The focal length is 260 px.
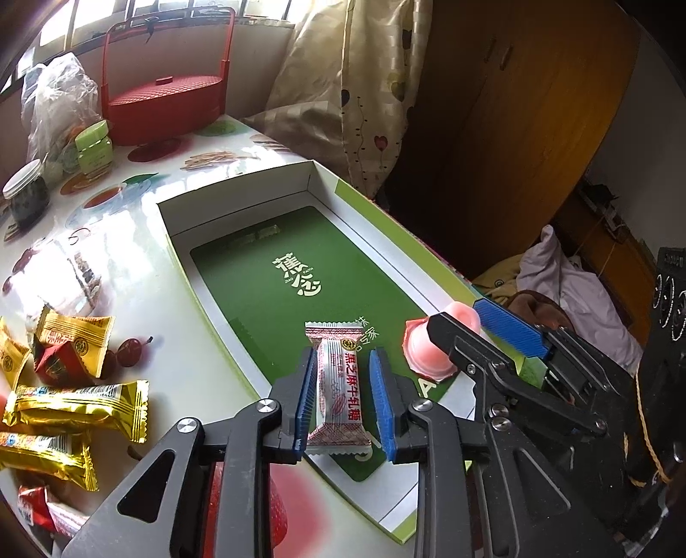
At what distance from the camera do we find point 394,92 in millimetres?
481

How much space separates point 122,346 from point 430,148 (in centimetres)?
89.4

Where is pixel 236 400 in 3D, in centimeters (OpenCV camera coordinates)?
(-5.5, 6.0, 12.5)

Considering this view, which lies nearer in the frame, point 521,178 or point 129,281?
point 129,281

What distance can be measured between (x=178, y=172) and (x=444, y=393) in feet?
1.07

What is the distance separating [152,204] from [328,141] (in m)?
0.45

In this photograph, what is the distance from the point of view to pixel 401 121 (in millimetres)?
540

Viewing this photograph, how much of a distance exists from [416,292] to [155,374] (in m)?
0.19

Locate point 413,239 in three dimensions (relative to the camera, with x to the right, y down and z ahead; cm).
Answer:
(5.4, -3.5, 18.5)

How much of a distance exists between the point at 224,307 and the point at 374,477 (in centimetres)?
13.3

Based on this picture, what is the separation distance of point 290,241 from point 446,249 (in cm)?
85.6

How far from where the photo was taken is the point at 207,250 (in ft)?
0.57

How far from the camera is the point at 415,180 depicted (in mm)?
839

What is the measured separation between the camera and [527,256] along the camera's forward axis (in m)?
0.70

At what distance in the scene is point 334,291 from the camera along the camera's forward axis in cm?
18.2

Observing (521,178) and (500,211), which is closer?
(521,178)

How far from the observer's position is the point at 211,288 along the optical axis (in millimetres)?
158

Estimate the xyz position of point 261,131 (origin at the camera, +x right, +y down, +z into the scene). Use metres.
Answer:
(-0.187, -0.373, 0.527)

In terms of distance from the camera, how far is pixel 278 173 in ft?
0.68

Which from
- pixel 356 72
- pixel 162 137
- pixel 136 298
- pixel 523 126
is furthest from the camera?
pixel 523 126

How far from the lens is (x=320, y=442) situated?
11.1cm

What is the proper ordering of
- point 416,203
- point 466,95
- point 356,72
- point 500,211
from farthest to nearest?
point 416,203, point 500,211, point 466,95, point 356,72

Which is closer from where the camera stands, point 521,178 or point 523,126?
point 523,126
